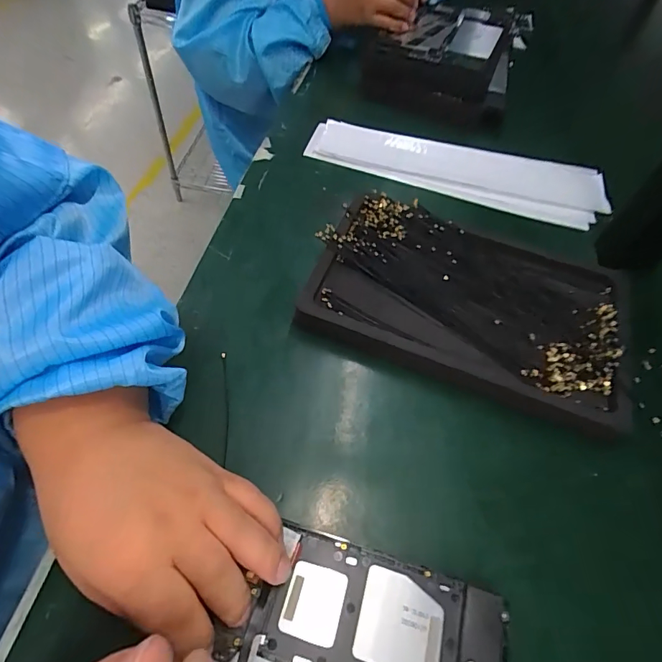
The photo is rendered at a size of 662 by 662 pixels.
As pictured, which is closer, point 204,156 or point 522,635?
point 522,635

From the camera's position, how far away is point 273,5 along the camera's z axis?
53.1 cm

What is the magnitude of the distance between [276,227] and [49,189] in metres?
0.19

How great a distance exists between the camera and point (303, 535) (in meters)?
0.23

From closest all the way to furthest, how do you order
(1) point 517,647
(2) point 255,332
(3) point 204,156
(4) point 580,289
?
(1) point 517,647 < (2) point 255,332 < (4) point 580,289 < (3) point 204,156

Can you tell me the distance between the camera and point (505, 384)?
0.30 meters

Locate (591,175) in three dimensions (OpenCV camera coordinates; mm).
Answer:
(276, -165, 453)

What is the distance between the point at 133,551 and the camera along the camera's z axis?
0.18 m

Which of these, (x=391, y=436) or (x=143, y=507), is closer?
(x=143, y=507)

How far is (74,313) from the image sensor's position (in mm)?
211

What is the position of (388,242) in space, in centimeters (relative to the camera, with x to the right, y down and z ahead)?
(4.9, -7.6, 36.5)

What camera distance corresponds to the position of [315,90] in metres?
0.53

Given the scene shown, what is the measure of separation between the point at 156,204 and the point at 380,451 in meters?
1.48

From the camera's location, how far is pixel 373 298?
0.34 metres

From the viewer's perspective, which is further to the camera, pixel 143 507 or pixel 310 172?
pixel 310 172

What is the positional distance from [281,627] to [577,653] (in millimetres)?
162

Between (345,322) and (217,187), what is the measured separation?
1.26 meters

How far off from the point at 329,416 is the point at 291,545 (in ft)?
0.28

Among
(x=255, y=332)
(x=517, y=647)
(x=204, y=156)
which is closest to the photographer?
(x=517, y=647)

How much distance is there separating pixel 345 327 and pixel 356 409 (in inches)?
2.31

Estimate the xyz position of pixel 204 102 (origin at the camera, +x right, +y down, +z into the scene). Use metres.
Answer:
(-0.205, -0.371, 0.694)

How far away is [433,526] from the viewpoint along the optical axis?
0.26 meters

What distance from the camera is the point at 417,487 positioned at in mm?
273
